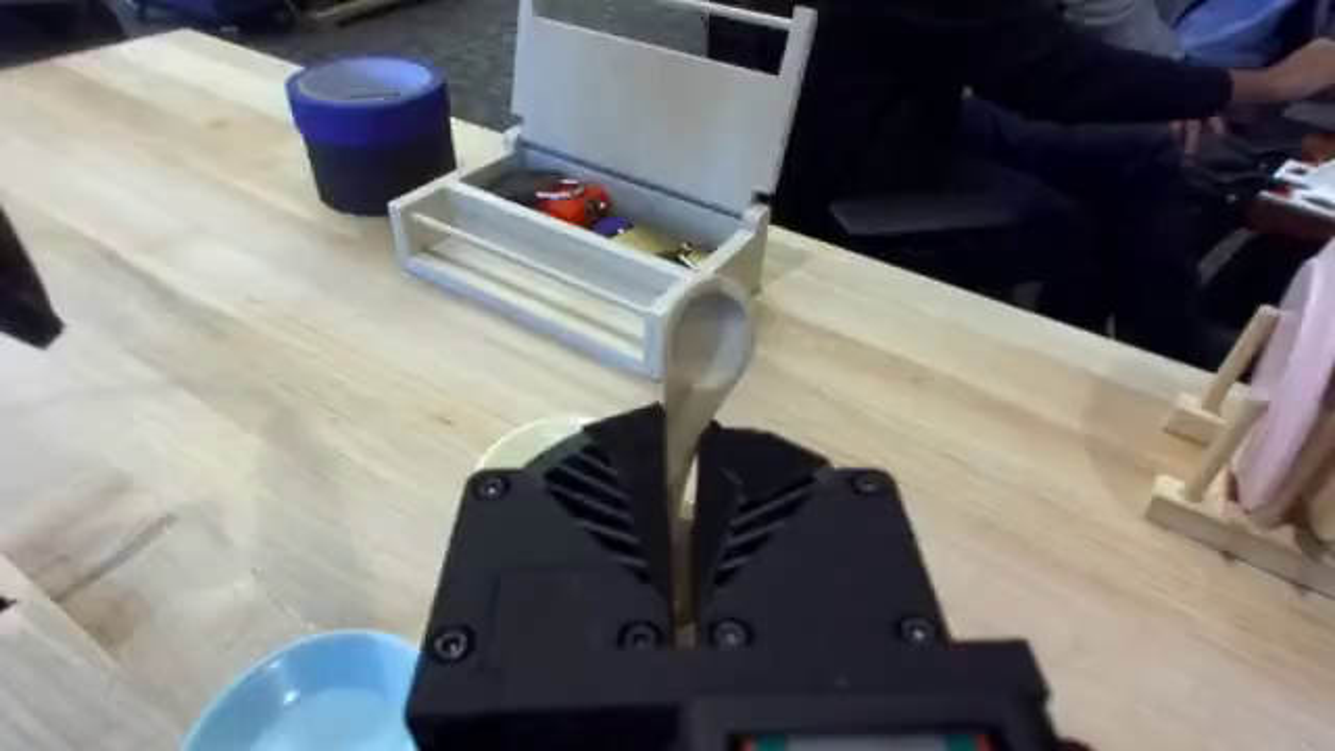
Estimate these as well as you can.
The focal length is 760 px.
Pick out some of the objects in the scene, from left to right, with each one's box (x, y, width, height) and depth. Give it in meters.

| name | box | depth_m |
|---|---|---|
| light blue bowl | [184, 630, 235, 121] | 0.249 |
| blue tape roll | [286, 56, 169, 159] | 0.465 |
| white wooden box | [390, 0, 426, 380] | 0.434 |
| red object | [536, 179, 75, 48] | 0.461 |
| black chair | [707, 17, 330, 281] | 1.002 |
| pink plate | [1233, 244, 102, 278] | 0.267 |

